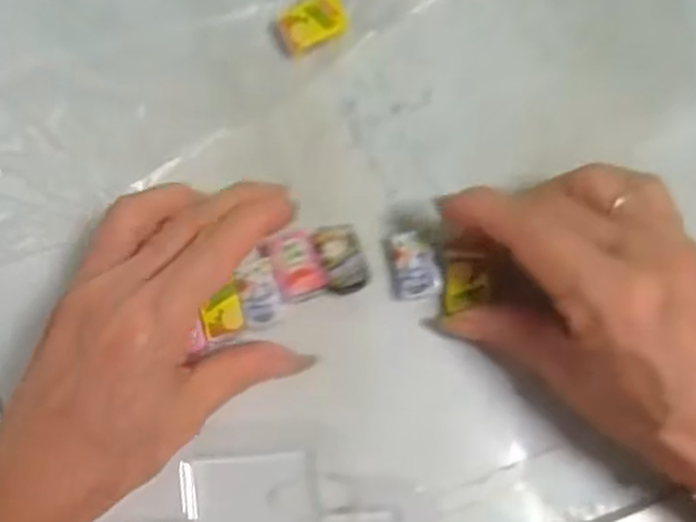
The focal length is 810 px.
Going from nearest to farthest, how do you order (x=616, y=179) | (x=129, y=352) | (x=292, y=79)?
(x=129, y=352) → (x=616, y=179) → (x=292, y=79)

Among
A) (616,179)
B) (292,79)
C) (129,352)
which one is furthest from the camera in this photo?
(292,79)

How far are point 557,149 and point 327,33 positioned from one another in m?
0.104

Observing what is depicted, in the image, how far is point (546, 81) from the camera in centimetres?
35.1

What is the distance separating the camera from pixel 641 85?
0.350 metres

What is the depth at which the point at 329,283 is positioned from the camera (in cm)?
32.7

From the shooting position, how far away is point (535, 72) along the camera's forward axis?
0.352 metres

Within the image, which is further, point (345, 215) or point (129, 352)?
point (345, 215)

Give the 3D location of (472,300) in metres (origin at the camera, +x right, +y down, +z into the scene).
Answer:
(0.048, 0.017, 0.322)

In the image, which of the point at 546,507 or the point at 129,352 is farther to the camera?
the point at 546,507

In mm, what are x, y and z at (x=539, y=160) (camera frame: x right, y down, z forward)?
(76, -38, 343)

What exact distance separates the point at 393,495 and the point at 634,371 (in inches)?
4.13

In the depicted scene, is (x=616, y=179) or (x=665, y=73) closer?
(x=616, y=179)

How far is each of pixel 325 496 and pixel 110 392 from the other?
10.8 cm

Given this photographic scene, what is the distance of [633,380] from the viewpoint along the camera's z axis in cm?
27.0

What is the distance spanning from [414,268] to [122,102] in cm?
13.8

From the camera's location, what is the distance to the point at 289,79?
347 millimetres

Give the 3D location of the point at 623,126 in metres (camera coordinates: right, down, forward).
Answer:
(0.109, -0.051, 0.346)

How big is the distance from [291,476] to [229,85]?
0.163 metres

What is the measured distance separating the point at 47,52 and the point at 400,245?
6.55 inches

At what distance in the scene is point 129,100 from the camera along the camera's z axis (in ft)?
1.110

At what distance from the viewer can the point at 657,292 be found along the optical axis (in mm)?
269

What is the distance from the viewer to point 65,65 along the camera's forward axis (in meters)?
0.339
